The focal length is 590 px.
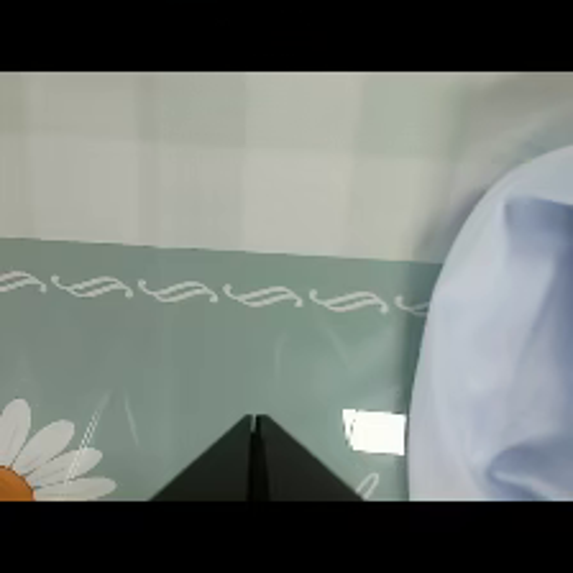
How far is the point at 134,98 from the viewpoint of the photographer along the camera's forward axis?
0.736 feet

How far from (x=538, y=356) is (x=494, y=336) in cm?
2.5

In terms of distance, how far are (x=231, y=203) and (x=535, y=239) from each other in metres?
0.131

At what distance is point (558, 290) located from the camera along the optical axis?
0.262 meters

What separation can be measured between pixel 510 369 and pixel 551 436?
0.156 ft

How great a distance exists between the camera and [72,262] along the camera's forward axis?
0.255 meters

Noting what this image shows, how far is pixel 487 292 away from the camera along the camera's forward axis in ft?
0.863

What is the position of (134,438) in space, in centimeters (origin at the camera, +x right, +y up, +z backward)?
(-5.8, -6.1, -29.8)

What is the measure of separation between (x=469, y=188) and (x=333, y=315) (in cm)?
7.8

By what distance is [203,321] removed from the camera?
0.269 metres

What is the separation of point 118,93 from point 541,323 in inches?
8.21

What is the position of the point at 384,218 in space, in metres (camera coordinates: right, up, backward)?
(0.057, 0.042, -0.247)

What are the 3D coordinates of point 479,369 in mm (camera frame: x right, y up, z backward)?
(110, -24, -280)

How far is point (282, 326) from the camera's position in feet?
0.887

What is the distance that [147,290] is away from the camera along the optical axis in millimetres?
262

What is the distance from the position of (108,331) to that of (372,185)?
0.134 meters

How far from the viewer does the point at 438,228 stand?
0.819 feet

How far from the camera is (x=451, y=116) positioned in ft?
0.751
